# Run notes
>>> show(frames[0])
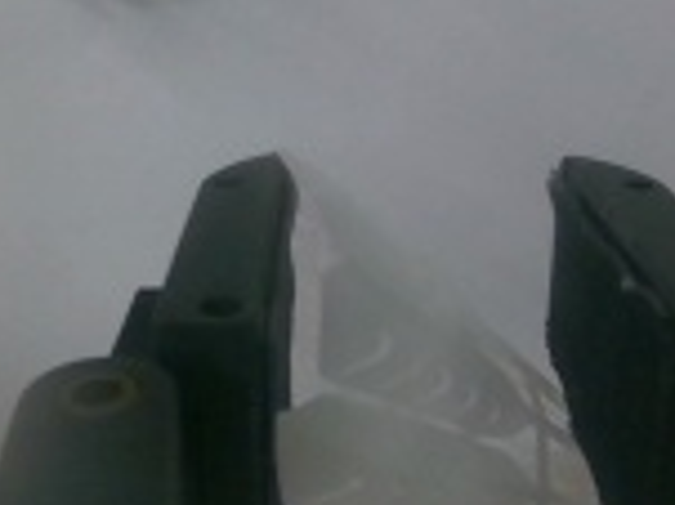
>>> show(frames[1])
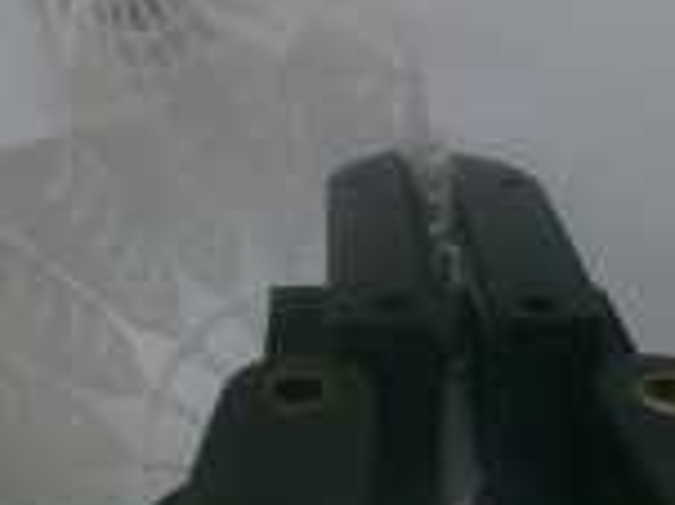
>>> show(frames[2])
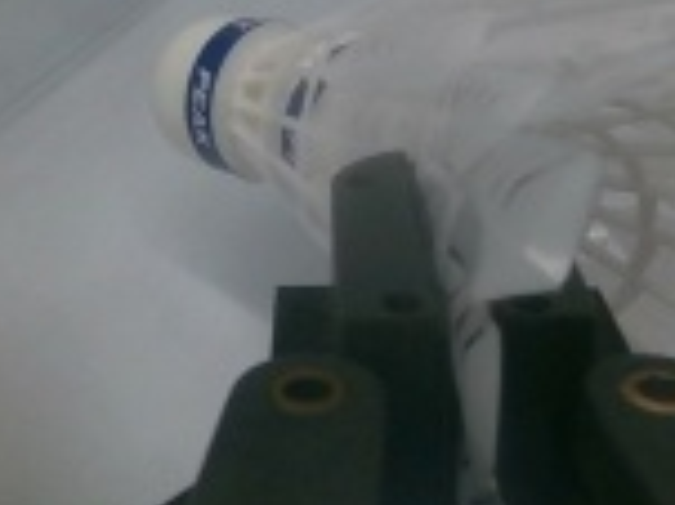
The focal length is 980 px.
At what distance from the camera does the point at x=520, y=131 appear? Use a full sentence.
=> The point at x=520, y=131 has a depth from the camera of 12.2 cm.
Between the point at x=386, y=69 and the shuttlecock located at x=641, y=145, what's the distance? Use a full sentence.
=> A straight line from the point at x=386, y=69 to the shuttlecock located at x=641, y=145 would be 4.5 cm long.
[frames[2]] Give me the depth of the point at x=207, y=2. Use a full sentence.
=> The point at x=207, y=2 lies at roughly 23.3 cm from the camera.
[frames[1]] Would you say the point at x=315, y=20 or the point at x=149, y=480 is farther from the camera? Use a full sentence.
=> Seen from the camera, of the point at x=315, y=20 and the point at x=149, y=480 the further one is the point at x=315, y=20.
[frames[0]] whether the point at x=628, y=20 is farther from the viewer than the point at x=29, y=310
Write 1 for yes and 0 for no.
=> 1
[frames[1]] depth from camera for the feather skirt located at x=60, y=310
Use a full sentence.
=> As far as I can tell, the feather skirt located at x=60, y=310 is 19.0 cm from the camera.
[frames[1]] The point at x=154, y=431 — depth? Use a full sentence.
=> The camera sees the point at x=154, y=431 at a depth of 17.6 cm.
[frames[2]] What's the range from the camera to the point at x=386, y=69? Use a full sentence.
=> The point at x=386, y=69 sits 15.1 cm from the camera.
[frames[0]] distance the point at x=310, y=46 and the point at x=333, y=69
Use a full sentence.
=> The point at x=333, y=69 lies at a distance from the point at x=310, y=46 of about 0.6 cm.
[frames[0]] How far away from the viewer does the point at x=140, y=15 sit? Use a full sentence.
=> The camera is separated from the point at x=140, y=15 by 17.5 cm.
